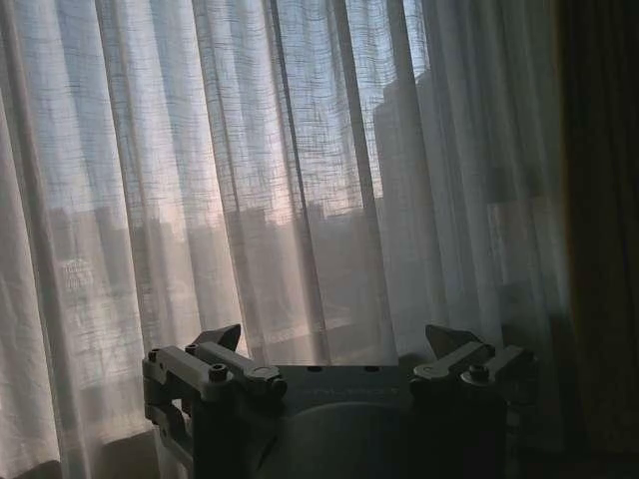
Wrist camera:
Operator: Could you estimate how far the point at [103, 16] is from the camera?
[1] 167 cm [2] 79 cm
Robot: 2
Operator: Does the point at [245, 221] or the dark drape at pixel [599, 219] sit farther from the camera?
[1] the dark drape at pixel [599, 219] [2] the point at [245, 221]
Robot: 1
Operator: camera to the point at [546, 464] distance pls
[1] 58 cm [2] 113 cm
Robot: 2
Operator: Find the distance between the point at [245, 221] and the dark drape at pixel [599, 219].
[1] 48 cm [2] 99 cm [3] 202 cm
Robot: 2
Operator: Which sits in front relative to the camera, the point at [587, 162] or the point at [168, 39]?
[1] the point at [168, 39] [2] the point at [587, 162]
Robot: 1
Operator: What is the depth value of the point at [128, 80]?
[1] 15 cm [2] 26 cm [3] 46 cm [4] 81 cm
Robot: 4
